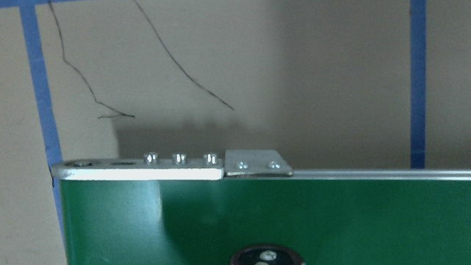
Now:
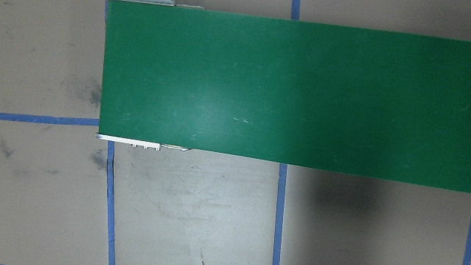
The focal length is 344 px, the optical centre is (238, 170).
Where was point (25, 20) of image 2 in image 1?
out of view
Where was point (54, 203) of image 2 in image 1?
out of view
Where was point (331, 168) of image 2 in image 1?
out of view
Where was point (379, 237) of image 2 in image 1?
out of view
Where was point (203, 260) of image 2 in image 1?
out of view
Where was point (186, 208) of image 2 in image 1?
out of view
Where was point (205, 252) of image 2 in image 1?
out of view
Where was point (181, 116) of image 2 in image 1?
out of view
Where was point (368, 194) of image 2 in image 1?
out of view
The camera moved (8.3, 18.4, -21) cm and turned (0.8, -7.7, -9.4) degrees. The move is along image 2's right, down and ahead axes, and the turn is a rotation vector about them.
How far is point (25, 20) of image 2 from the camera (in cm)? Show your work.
Same point in image 1: out of view, so can't triangulate
Estimated depth: about 47.3 cm
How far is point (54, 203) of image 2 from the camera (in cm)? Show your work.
Same point in image 1: out of view, so can't triangulate
Estimated depth: about 51.2 cm
